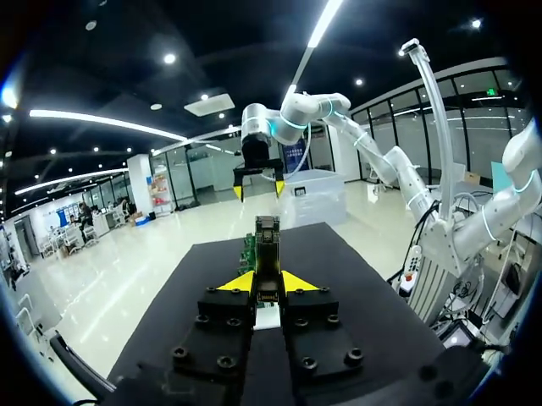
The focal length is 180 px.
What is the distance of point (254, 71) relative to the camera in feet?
7.818

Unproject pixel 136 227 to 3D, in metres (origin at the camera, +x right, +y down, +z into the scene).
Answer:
(-4.326, 0.702, 4.452)

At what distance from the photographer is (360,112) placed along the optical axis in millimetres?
4623

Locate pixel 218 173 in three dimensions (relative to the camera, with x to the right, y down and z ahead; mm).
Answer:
(-1695, -1018, 5410)

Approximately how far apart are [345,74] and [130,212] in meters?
7.661

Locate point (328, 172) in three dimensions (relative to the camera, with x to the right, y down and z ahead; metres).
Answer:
(0.935, -0.556, 2.868)

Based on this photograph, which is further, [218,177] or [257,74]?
[218,177]

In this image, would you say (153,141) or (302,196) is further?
(153,141)

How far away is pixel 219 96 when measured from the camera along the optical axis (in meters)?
2.885

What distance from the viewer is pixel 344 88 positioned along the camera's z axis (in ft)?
10.832

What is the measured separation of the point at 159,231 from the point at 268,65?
4.324 m

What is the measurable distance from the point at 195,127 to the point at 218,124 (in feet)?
2.462

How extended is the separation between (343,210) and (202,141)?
15.628 ft

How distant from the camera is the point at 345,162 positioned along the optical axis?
209.29 inches

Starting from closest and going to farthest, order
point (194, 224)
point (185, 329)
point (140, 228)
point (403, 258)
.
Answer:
point (185, 329) < point (403, 258) < point (194, 224) < point (140, 228)

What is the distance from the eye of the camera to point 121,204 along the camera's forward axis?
15.575 ft

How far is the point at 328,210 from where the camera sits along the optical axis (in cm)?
258.4

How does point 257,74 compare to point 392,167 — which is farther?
point 257,74

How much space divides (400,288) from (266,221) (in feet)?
3.189

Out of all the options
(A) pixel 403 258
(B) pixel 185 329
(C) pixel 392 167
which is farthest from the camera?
(A) pixel 403 258

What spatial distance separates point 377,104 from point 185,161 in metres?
6.148

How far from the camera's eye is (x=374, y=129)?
168.69 inches

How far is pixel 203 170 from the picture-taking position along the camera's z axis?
5.328m
